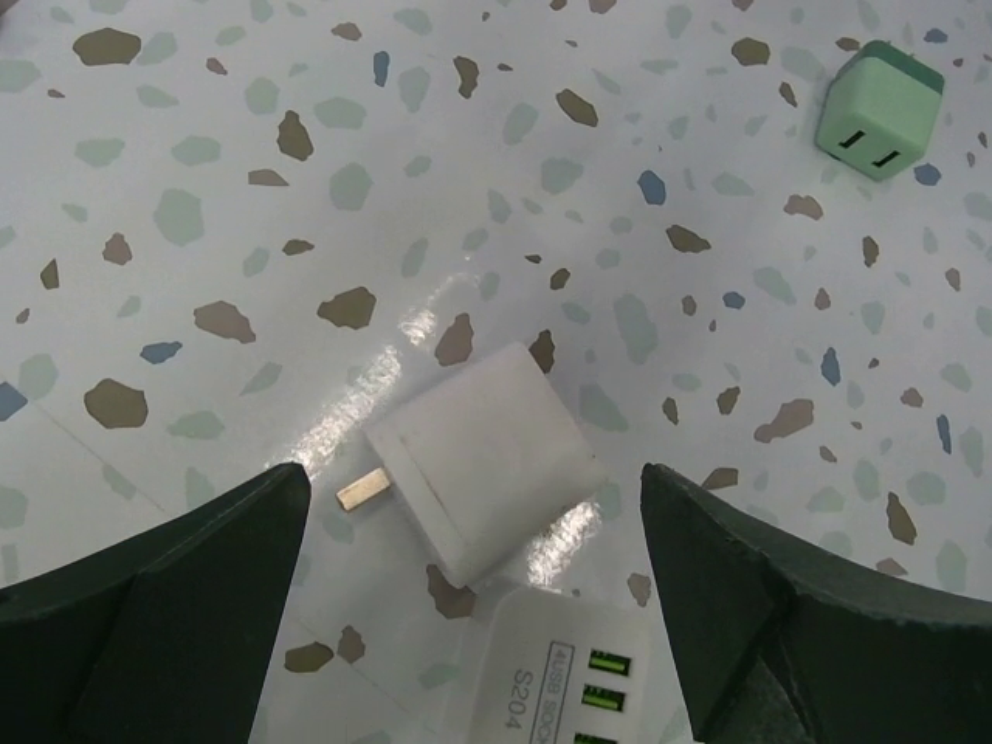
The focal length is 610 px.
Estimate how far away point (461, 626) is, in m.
0.192
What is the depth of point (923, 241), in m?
0.276
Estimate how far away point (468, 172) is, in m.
0.232
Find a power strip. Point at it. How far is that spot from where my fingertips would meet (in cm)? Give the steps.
Where the fingertips would meet: at (472, 477), depth ≈ 14.8 cm
Power strip: at (552, 657), depth ≈ 18.9 cm
Forward = object depth − fingertip depth = 18.9 − 14.8 = 4.1 cm
Right of the fingertips ≈ 2.3 cm
Down from the fingertips ≈ 6.4 cm
Straight-line distance = √(forward² + right² + down²) = √(4.1² + 2.3² + 6.4²) = 7.9 cm
